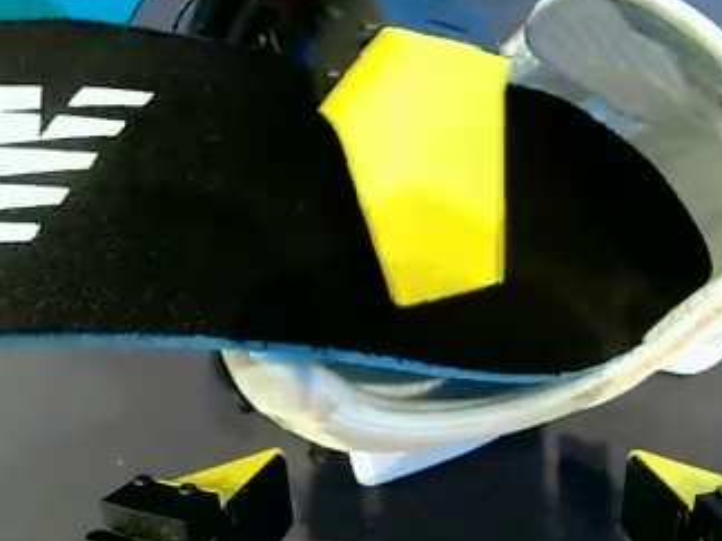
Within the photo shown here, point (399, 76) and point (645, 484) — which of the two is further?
point (645, 484)

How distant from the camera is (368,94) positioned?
0.065 m

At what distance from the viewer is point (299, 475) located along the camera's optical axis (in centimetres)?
19.1

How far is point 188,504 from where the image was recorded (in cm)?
7.2

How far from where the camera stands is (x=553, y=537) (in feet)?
0.525

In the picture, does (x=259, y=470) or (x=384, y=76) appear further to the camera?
(x=259, y=470)

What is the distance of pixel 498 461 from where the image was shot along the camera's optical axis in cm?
17.8

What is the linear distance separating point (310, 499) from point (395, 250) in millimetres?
158

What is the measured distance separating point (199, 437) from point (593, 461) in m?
0.179

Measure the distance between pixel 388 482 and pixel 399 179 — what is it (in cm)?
15.4

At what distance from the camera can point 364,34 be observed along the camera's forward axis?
64 mm

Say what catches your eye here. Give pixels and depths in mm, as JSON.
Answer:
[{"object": "black insole", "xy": [88, 214], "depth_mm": 54}]

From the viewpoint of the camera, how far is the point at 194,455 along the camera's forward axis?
0.203 metres

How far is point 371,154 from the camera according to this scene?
0.067 metres

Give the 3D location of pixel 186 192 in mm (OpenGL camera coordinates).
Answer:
(-24, 11, -61)

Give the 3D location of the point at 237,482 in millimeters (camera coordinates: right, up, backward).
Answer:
(-27, -42, -86)

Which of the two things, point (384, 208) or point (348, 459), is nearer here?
point (384, 208)

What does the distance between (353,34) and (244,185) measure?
0.093ft
